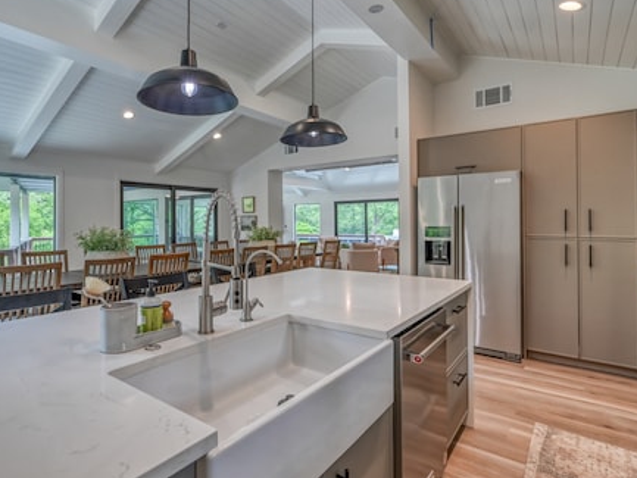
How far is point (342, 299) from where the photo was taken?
76.2 inches

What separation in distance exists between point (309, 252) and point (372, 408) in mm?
4506

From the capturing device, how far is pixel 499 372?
137 inches

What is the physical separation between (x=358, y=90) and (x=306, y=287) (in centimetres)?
506

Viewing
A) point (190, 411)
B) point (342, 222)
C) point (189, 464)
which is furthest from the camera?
point (342, 222)

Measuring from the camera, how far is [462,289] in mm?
2310

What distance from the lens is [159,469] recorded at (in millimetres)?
606

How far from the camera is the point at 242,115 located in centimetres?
604

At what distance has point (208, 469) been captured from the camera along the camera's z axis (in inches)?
27.0

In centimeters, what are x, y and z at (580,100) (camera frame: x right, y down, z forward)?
(249, -134, 398)

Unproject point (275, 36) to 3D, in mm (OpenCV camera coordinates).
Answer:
(-527, -2430, 4484)

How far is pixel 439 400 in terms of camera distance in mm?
1876

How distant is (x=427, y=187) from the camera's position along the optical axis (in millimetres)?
3970

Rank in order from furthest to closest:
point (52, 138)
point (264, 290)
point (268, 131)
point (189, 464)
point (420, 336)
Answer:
point (268, 131)
point (52, 138)
point (264, 290)
point (420, 336)
point (189, 464)

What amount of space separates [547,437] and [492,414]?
1.07 ft

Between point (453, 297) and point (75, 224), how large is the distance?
5766mm

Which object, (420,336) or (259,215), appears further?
(259,215)

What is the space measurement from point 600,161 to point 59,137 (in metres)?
6.28

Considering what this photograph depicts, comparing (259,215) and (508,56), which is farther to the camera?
(259,215)

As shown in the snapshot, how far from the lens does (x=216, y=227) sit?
8027 millimetres

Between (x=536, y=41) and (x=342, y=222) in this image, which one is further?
(x=342, y=222)

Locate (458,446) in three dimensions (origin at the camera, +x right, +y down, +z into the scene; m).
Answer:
(0.78, 1.19, 2.39)

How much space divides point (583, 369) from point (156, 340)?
3.77 m
